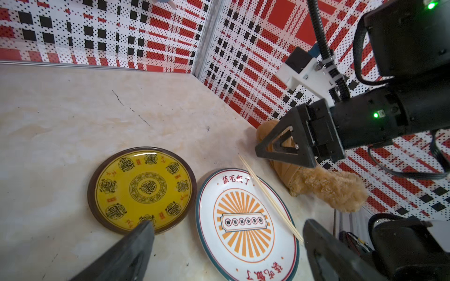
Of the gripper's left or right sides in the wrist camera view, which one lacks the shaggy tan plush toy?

Left

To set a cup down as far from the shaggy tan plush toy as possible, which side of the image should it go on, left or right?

Left

